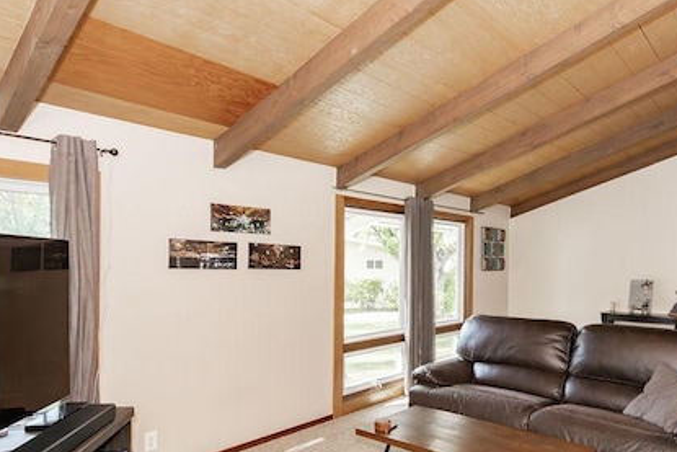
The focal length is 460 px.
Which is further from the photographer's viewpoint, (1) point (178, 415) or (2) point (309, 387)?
(2) point (309, 387)

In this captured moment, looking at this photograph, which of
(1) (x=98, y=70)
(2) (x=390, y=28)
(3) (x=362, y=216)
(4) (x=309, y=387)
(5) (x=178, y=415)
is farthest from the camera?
(3) (x=362, y=216)

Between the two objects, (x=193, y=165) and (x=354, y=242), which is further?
(x=354, y=242)

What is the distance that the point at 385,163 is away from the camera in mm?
3716

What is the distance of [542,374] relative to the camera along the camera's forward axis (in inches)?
124

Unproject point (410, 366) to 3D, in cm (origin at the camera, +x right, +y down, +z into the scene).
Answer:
(75, 144, 449)

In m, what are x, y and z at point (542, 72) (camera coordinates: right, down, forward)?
(1.19, -0.88, 2.58)

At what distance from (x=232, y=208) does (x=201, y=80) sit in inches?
41.1

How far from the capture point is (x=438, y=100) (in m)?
3.14

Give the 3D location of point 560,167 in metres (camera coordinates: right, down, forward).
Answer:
(2.39, -0.63, 4.66)

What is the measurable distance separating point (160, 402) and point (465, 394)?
2.05m

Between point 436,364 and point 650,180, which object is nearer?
point 436,364

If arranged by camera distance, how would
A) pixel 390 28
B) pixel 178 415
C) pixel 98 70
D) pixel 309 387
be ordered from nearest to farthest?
1. pixel 390 28
2. pixel 98 70
3. pixel 178 415
4. pixel 309 387

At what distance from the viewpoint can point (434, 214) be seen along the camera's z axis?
516 cm

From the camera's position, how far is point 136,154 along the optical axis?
307 centimetres

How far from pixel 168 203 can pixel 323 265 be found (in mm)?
1386

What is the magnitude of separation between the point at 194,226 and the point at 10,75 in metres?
1.23

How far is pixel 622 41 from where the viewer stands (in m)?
2.71

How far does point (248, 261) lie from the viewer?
3.54m

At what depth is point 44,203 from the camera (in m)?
2.83

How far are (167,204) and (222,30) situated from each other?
1297 millimetres

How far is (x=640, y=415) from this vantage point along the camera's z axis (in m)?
2.39

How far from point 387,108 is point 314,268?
1.50 metres
